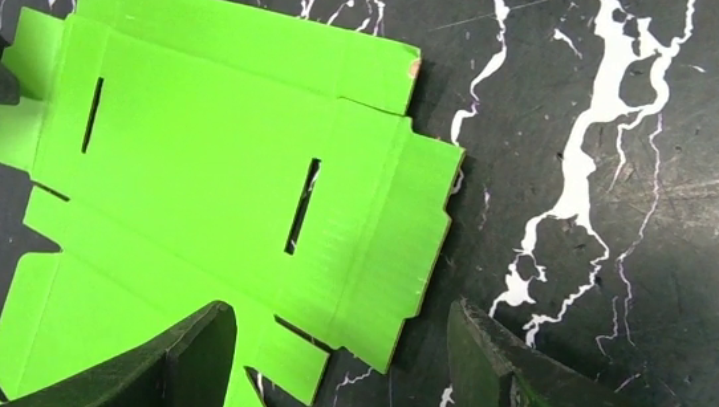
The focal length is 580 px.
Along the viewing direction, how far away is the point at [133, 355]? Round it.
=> About 10 cm
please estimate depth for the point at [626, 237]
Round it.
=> About 15 cm
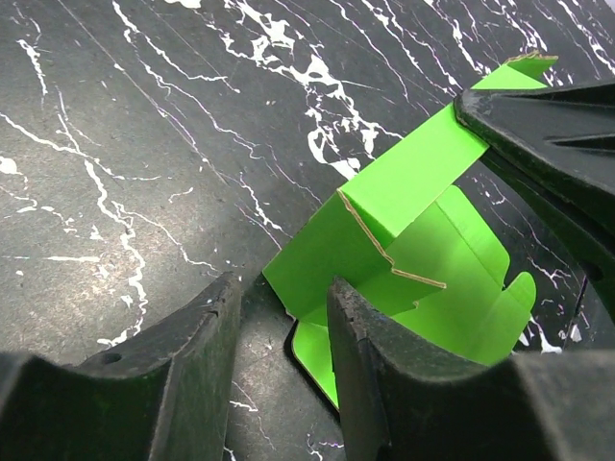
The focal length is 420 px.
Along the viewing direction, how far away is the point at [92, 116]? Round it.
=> About 18 cm
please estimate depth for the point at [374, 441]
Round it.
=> About 7 cm
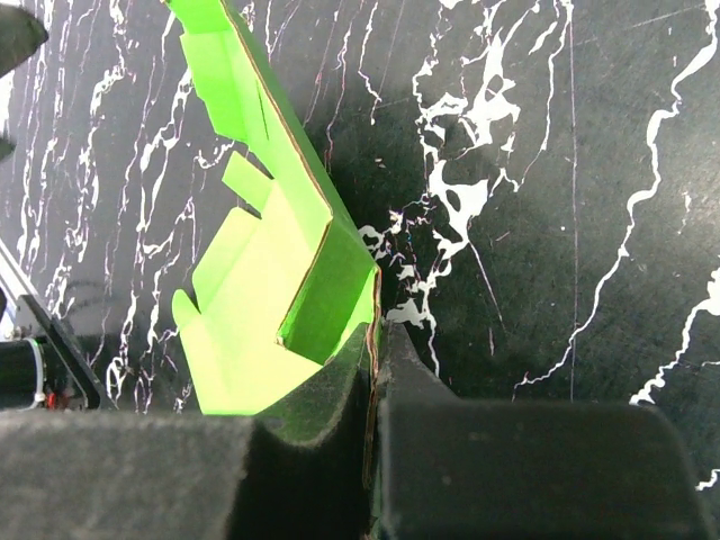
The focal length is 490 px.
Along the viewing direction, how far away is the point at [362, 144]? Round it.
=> About 22 cm
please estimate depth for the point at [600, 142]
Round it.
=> About 15 cm
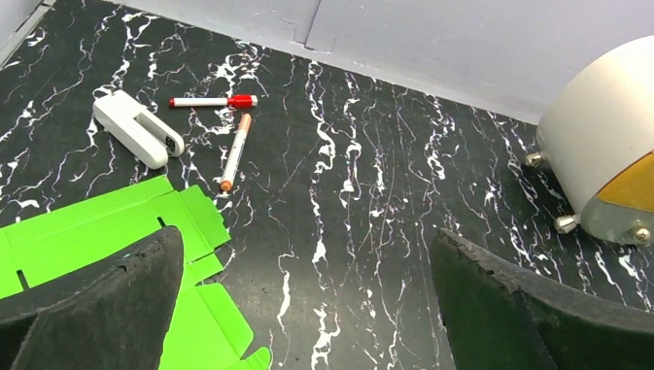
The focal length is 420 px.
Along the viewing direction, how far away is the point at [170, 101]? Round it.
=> About 51 cm
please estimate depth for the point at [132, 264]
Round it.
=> About 11 cm
